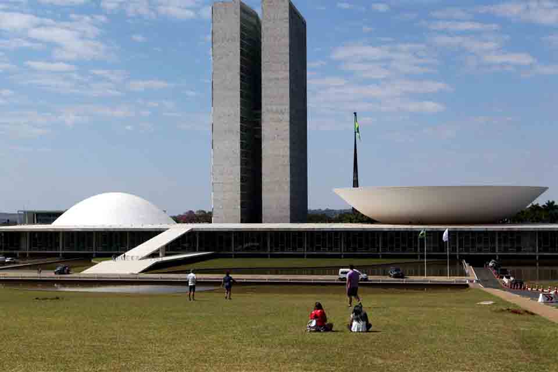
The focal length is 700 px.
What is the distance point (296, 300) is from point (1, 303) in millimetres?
13177

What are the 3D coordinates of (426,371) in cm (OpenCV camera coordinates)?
(285, 358, 1356)

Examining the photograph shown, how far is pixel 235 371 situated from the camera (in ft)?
44.5

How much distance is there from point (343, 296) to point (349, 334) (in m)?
18.8

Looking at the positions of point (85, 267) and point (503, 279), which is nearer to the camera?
point (503, 279)

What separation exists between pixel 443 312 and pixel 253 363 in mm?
11741

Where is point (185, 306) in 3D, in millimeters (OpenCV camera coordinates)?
(-3781, 4858, 28219)

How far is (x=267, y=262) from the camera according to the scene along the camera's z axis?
75.4 m

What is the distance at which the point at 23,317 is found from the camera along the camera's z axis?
22.6 metres

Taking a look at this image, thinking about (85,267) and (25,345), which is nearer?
(25,345)

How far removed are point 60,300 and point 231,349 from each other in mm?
19745

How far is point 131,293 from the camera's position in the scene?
41781 mm

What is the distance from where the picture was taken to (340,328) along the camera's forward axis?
19.9 meters

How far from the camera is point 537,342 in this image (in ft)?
56.0

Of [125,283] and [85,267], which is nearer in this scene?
[125,283]

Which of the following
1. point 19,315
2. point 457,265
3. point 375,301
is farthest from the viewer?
point 457,265

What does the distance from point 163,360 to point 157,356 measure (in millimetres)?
477

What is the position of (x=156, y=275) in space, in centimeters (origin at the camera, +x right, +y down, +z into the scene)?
(-971, 709, 5534)

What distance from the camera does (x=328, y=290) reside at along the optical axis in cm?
4353

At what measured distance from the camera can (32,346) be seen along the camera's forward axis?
1622cm

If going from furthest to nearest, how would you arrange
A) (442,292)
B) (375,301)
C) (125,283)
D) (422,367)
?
(125,283) > (442,292) > (375,301) > (422,367)

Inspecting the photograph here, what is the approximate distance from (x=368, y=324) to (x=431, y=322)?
8.98 feet

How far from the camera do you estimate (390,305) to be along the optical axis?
93.8 ft
